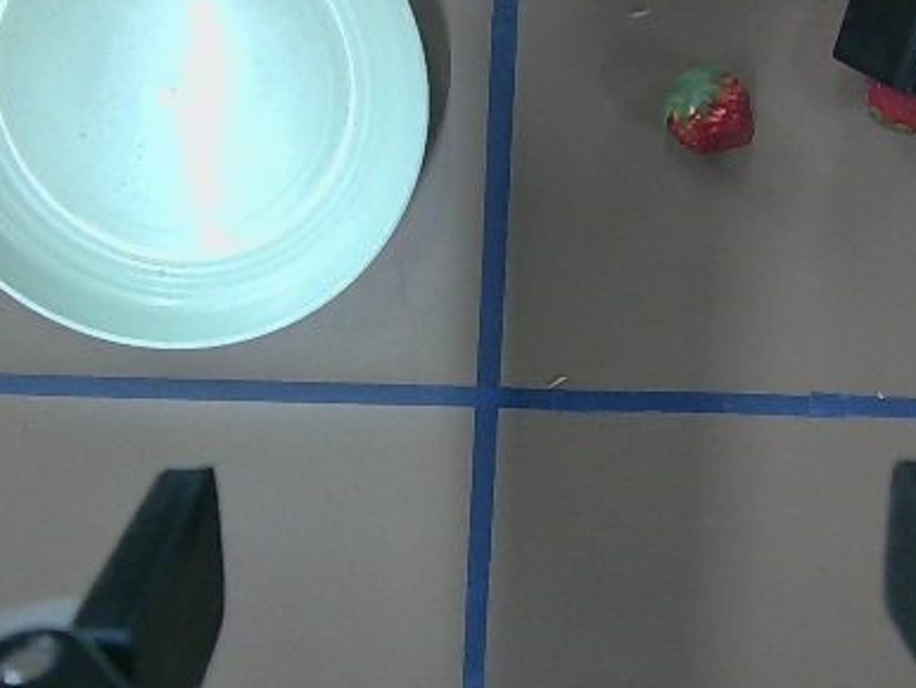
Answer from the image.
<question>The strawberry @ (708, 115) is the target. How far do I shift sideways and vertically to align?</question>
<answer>6.9 cm right, then 2.4 cm up.</answer>
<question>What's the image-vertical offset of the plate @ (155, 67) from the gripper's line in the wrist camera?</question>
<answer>4.0 cm up.</answer>
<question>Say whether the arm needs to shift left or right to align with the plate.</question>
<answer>Left.</answer>
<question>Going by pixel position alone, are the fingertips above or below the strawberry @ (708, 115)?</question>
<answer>Below.</answer>
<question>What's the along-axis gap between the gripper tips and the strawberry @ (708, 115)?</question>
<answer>26.2 cm.</answer>
